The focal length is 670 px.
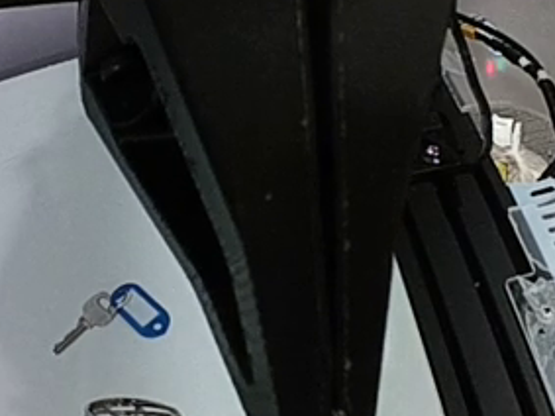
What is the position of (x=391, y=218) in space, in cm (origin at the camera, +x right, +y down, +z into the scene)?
(1.4, 0.1, 8.2)

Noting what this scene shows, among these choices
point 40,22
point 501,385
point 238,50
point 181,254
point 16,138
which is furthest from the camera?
point 40,22

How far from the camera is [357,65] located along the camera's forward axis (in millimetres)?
78

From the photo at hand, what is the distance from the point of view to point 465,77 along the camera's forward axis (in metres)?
0.506

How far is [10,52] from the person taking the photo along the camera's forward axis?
0.675 m

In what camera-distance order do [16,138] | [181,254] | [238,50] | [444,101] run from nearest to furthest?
[238,50]
[181,254]
[444,101]
[16,138]

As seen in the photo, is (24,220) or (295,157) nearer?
(295,157)

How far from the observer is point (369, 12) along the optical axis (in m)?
0.077

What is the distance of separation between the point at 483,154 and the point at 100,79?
0.385 m

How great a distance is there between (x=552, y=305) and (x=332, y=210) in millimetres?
338

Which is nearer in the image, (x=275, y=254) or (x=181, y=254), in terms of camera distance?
(x=275, y=254)

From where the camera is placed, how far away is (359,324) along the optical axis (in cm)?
8.3

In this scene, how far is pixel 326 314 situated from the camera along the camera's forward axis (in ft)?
0.271

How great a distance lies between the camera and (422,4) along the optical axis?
80 millimetres

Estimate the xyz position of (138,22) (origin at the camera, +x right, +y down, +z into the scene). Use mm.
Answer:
(-16, -21, 74)

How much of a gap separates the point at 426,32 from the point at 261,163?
2.7 centimetres

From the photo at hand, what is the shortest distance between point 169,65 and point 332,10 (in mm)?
20

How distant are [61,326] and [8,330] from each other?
4.1 centimetres

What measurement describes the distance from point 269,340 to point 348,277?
12 millimetres

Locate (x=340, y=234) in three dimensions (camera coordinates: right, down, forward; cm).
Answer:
(0.8, 0.3, 8.1)

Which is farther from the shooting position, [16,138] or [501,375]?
[16,138]

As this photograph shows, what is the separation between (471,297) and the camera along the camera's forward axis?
1.278ft

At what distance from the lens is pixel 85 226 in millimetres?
478
